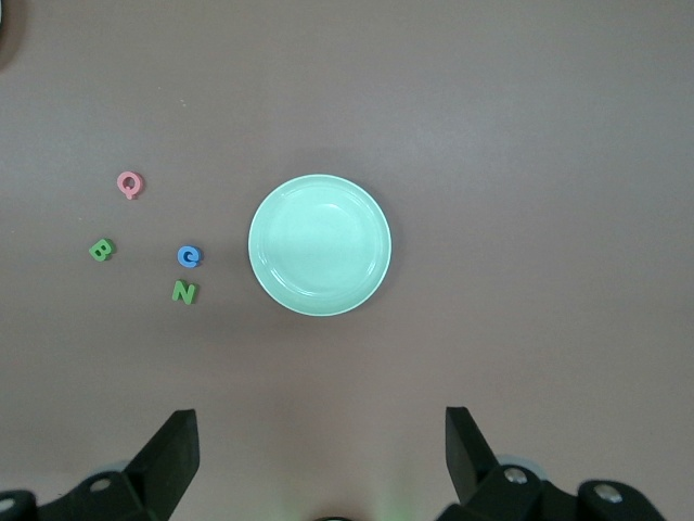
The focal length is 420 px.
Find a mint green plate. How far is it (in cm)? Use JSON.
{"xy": [319, 239], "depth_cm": 60.4}
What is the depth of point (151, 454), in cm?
11.7
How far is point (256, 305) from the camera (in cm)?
62.7
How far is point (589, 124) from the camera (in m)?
0.57
